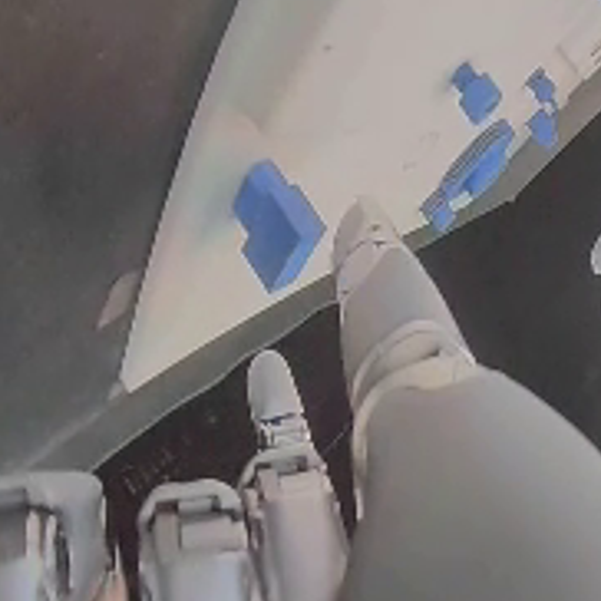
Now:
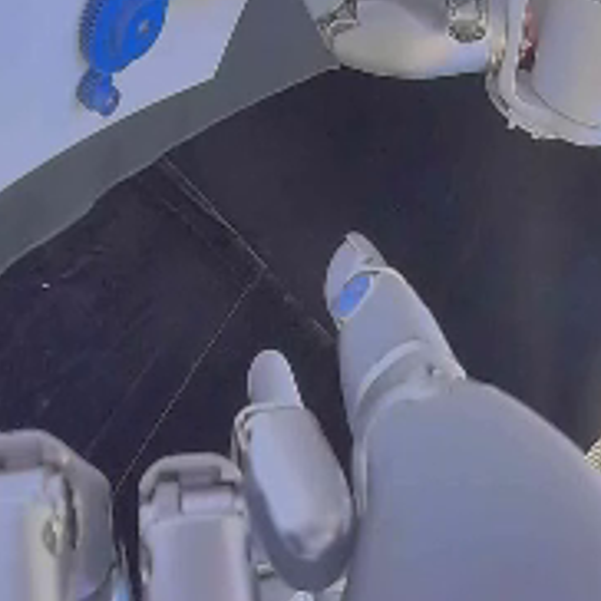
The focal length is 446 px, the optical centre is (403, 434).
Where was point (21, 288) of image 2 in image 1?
hidden
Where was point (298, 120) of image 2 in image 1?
[458, 232]
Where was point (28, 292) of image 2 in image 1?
hidden
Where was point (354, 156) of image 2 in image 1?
[503, 276]
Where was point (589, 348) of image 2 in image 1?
out of view
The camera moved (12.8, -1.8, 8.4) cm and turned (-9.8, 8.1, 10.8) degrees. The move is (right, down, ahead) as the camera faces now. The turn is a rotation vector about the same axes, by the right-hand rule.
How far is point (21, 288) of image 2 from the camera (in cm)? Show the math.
Match in image 1: hidden, so can't triangulate
Depth by eye ≈ 56.9 cm
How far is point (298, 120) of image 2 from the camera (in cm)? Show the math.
Match in image 1: (458, 232)
Lens distortion: too large to triangulate
Depth by eye ≈ 85.6 cm
